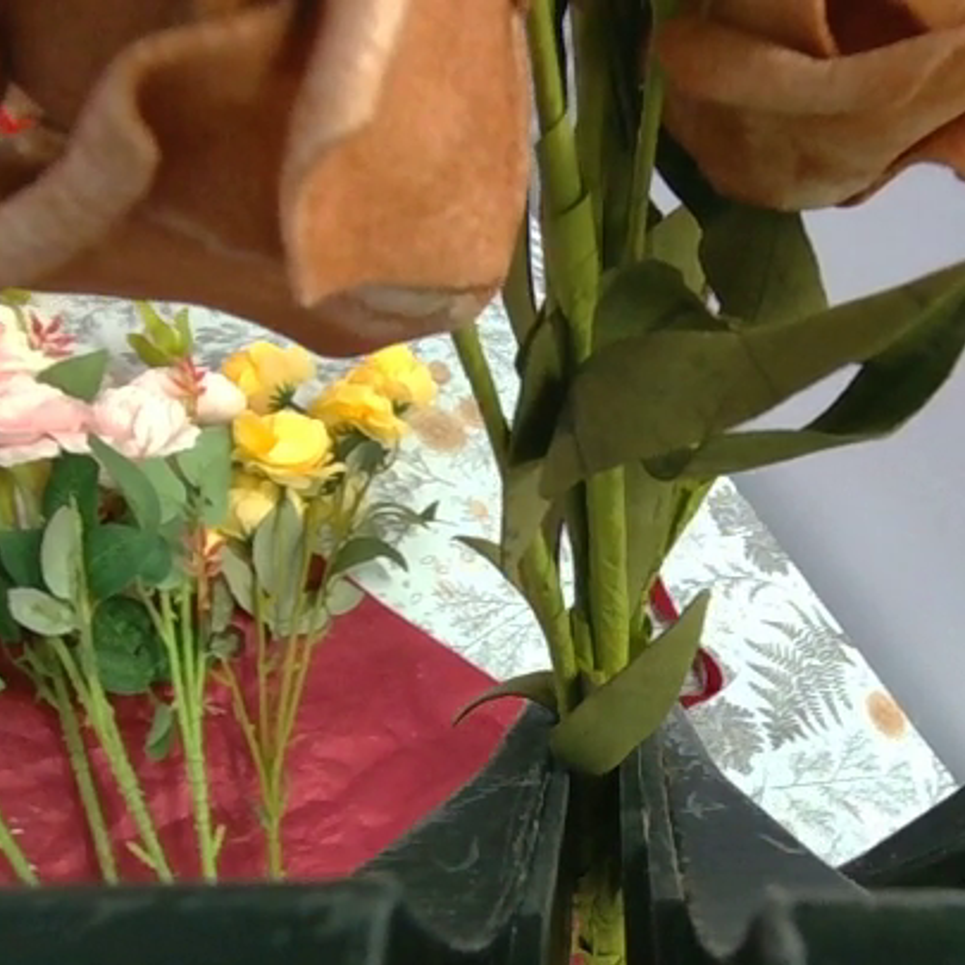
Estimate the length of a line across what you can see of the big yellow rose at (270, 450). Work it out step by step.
True size ≈ 5.0 cm
Edge pixels: (234, 450), (330, 450)
Size in pixels = 330 - 234 = 96 px
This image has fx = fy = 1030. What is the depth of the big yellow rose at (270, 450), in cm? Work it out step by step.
Distance = focal length · true size / size in pixels = 1030 · 5.0 / 96 = 53.6 cm
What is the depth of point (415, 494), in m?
0.664
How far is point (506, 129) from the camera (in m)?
0.072
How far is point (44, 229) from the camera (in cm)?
7.3
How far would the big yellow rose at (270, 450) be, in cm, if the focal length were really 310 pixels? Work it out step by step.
Distance = focal length · true size / size in pixels = 310 · 5.0 / 96 = 16.1 cm
